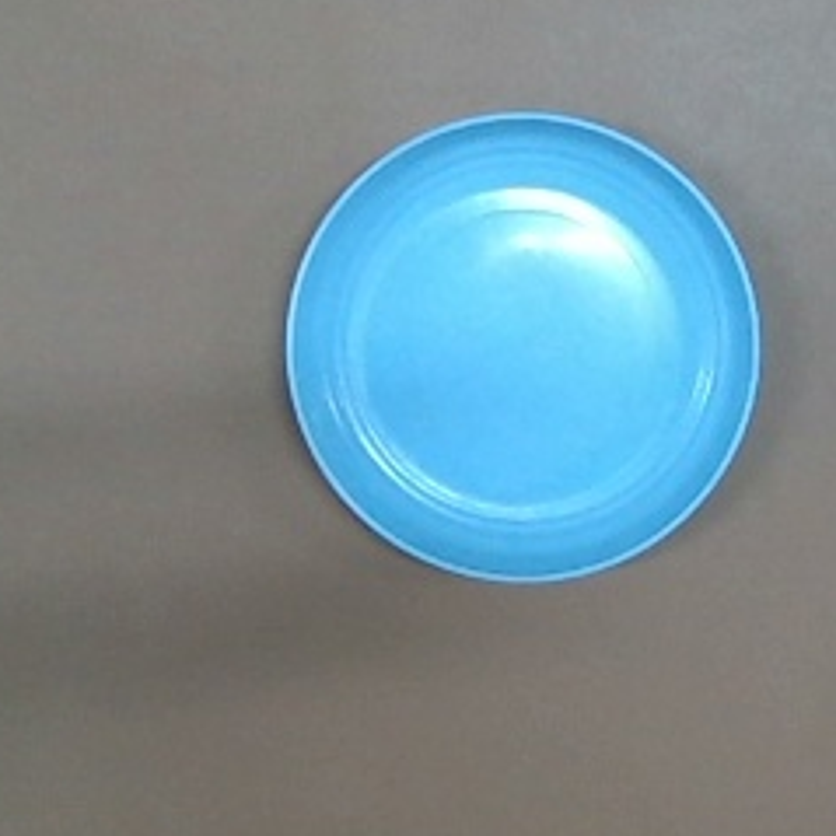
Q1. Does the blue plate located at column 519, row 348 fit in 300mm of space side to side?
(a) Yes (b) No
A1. (a) Yes

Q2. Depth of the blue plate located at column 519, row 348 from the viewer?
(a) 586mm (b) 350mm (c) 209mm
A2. (a) 586mm

